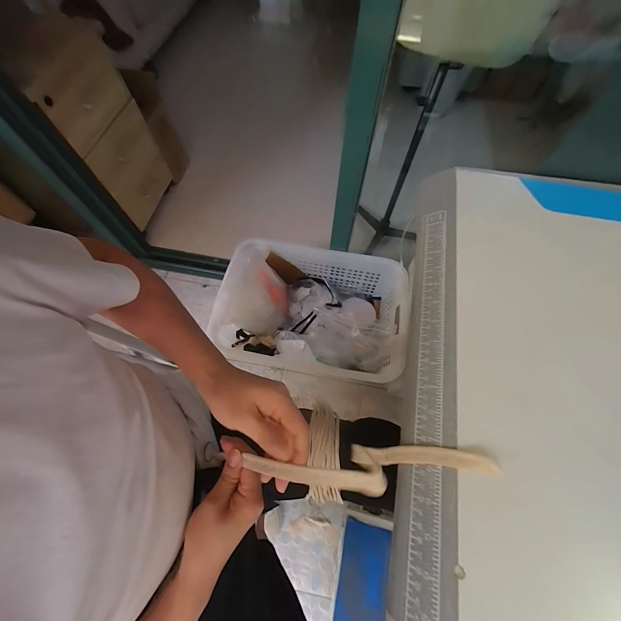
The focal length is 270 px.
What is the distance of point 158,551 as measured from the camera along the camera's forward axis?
0.259 m

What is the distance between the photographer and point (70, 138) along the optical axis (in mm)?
983

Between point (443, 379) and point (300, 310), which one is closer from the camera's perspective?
point (443, 379)

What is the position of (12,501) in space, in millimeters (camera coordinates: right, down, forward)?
(-174, 112, 159)

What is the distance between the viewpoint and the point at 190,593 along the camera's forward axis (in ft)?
0.860

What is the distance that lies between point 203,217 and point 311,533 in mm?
1491

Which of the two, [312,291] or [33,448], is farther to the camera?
[312,291]

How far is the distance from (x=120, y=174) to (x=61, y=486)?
1.320 m

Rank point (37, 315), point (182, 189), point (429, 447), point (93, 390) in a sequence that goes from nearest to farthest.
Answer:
point (37, 315) → point (93, 390) → point (429, 447) → point (182, 189)

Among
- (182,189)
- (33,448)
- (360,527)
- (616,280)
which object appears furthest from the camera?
(182,189)

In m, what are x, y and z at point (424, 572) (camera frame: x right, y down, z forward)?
(0.092, 0.212, 0.219)

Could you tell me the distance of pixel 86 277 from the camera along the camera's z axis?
236 millimetres

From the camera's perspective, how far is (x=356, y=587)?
74.2 centimetres

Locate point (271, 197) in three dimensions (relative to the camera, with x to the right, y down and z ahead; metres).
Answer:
(-0.229, -0.662, 1.586)

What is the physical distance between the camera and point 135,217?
47.17 inches

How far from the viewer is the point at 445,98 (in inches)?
58.92

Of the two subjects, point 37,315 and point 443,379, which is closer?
point 37,315

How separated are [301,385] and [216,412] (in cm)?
77.5

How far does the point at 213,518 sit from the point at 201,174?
1.574 m

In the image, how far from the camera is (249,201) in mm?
1614

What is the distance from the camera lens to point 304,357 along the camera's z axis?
0.811m

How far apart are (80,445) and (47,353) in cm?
7.2

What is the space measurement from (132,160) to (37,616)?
4.611 feet
